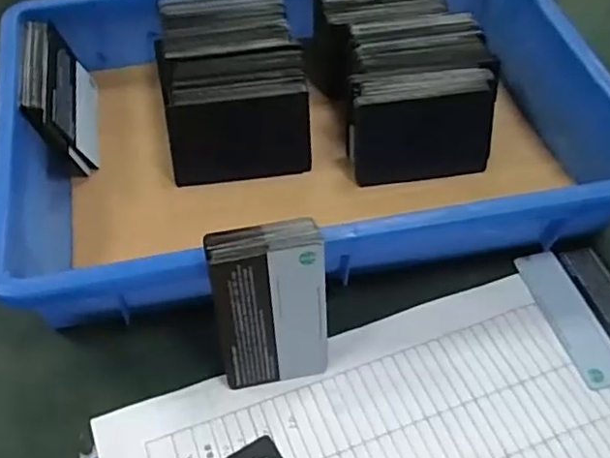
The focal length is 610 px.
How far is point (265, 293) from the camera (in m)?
0.298
